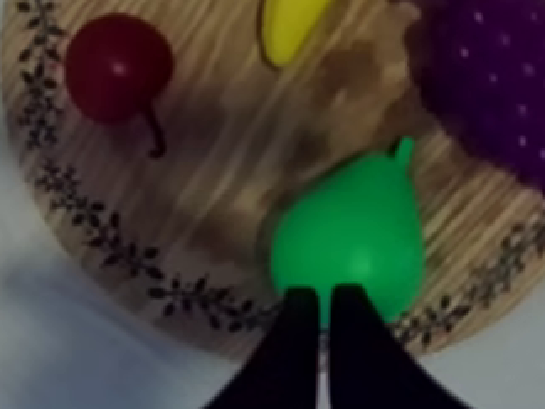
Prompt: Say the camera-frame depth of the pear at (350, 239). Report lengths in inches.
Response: 11.1 inches.

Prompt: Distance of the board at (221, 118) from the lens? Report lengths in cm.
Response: 33.0 centimeters.

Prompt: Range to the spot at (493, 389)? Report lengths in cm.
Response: 34.9 centimeters.

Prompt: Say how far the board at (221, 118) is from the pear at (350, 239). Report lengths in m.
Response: 0.097 meters.

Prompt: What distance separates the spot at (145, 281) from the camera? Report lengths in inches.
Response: 13.3 inches.

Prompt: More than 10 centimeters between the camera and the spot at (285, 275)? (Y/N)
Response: Y.

